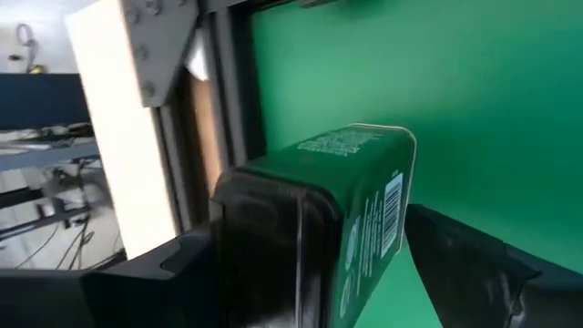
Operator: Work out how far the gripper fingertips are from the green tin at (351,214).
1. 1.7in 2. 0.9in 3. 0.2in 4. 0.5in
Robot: 1. 1.7in
